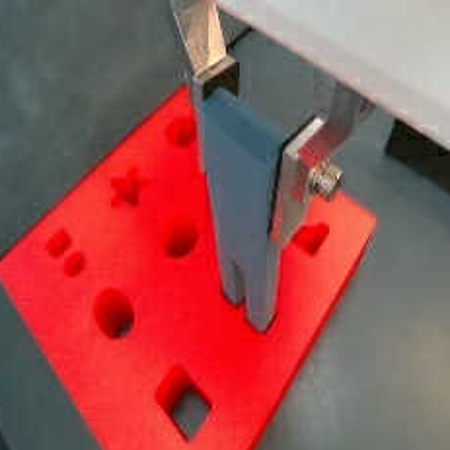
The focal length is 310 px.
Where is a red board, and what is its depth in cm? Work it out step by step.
Pixel: (131, 250)
Endpoints: (45, 218), (291, 380)
Span in the image = sqrt((291 - 45)^2 + (380 - 218)^2) = 295 px
Real span ≈ 23.5 cm
Distance from the camera = focal length * real span / span in the image = 310 * 23.5 / 295 = 24.7 cm
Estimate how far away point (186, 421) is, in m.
0.241
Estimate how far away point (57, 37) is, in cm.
33.2
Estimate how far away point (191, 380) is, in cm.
21.3
